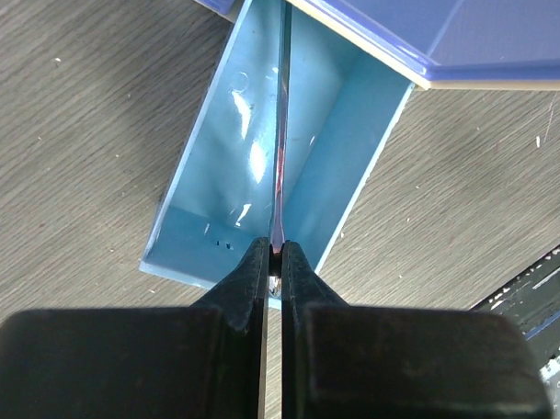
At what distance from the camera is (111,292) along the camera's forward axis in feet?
0.71

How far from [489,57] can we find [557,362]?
361 mm

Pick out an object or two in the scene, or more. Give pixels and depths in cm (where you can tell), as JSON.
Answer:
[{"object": "blue drawer", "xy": [425, 30]}, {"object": "pulled-out light-blue drawer", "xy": [337, 150], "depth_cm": 18.1}]

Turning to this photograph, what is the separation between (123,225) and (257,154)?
8.7 cm

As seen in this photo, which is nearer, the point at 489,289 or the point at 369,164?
the point at 369,164

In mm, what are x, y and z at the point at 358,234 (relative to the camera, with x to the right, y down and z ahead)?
(53, 17, 246)

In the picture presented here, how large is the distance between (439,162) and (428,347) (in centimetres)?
23.5

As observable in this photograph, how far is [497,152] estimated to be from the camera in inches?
9.92

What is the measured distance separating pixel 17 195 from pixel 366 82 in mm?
191

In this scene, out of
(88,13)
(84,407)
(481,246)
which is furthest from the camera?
(481,246)

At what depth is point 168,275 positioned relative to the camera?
150mm

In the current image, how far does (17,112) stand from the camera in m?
0.18

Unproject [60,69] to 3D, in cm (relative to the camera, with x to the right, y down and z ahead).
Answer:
(-10.9, -7.0, 17.5)

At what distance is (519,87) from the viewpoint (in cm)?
9.9

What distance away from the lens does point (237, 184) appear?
8.27 inches

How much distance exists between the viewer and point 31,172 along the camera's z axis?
0.19 m

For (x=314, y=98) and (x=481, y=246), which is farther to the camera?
(x=481, y=246)

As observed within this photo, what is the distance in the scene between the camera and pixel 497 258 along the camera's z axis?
28.4 cm
